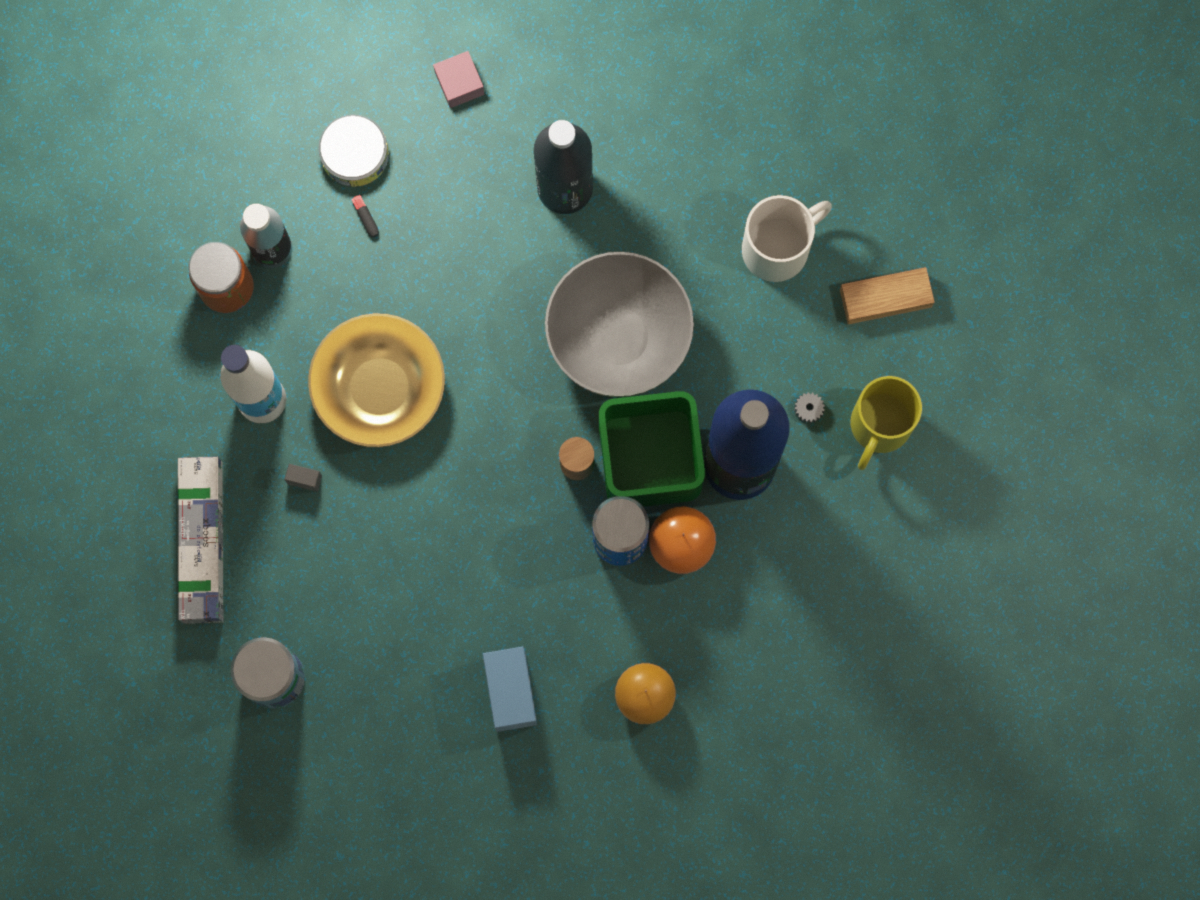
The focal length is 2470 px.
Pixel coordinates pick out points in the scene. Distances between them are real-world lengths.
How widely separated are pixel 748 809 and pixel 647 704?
182mm

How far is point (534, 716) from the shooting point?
290.9 cm

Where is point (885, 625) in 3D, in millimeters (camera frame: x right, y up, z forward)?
(345, -212, 2989)

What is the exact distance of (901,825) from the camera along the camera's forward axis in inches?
115.92

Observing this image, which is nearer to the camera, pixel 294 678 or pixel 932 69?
pixel 294 678

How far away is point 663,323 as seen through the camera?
9.992ft

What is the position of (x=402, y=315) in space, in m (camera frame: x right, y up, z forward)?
(-0.244, 0.166, 3.062)

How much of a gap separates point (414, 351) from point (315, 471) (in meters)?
0.193

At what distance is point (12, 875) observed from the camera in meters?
2.936

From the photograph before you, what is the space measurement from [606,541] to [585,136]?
0.482 metres

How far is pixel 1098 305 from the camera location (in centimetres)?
306.2

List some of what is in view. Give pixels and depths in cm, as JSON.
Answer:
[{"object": "plug", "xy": [366, 217], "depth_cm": 307.1}]

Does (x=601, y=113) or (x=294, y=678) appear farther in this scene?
(x=601, y=113)

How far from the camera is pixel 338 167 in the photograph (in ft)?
10.044

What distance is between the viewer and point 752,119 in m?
3.108

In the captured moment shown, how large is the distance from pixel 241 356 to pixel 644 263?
51.7 cm

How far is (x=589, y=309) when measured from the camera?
120.28 inches
